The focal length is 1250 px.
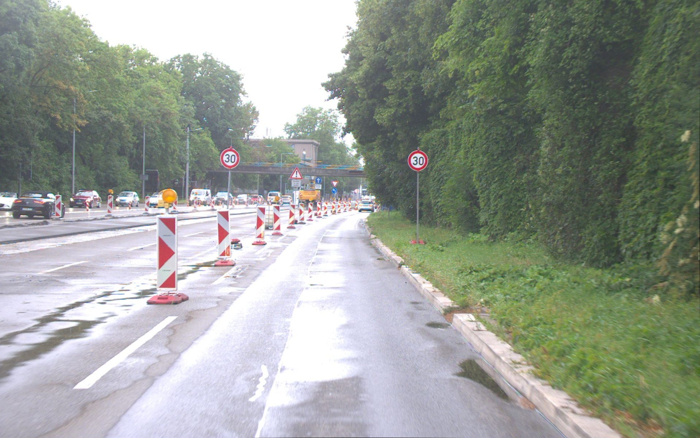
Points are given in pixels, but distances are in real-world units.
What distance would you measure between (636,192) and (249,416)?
12.4m

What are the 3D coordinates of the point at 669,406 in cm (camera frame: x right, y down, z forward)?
(198, 117, 768)

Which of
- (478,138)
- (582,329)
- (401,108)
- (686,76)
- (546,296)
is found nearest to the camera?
(582,329)

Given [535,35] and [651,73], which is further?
[535,35]

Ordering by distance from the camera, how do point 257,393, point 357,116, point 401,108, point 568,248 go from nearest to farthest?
point 257,393 < point 568,248 < point 401,108 < point 357,116

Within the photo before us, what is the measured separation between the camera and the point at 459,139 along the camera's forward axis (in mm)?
49735

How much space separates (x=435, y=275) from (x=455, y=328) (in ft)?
26.0

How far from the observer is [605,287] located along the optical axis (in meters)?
16.2

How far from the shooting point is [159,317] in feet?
51.3

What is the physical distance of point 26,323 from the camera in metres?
14.6

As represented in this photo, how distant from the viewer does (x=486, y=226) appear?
4064 cm

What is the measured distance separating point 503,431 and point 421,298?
11.0 m

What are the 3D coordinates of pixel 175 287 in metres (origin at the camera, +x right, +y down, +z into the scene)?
(-2.49, 1.03, 18.00)

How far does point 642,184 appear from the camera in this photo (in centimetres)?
1959

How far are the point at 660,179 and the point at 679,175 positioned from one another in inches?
19.7

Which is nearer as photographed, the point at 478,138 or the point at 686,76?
the point at 686,76

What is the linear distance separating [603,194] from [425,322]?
8478 mm

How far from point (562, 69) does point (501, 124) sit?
1372cm

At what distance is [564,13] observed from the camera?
20260mm

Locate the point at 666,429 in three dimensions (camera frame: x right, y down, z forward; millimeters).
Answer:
(1935, 1294, 7580)

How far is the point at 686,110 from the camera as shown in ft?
60.0

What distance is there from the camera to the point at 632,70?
66.5ft

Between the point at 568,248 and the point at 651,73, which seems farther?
the point at 568,248
